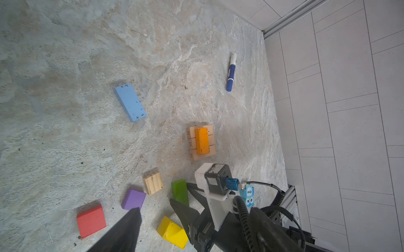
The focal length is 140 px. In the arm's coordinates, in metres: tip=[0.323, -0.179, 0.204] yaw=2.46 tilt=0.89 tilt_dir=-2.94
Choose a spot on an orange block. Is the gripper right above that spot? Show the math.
Orange block: pixel (202, 141)
Going straight down, the gripper lands at: (123, 183)
Gap right in the image ≈ 0.157 m
Gap up in the image ≈ 0.078 m
Image right, in the arm's axes = (cos(yaw), sin(yaw)) = (cos(2.46), sin(2.46)) = (-0.777, 0.630)
Image up, in the arm's axes = (-sin(yaw), cos(yaw)) = (-0.630, -0.777)
Move = gap right × image right + gap up × image up = 0.157 × (-0.777, 0.630) + 0.078 × (-0.630, -0.777) = (-0.171, 0.038) m
Goal = tip + move = (0.323, -0.179) + (-0.171, 0.038) = (0.152, -0.141) m
Distance to move = √((-0.171)² + 0.038²) = 0.175 m
Lined up (within 0.02 m)? 0.175 ≥ 0.02, so no
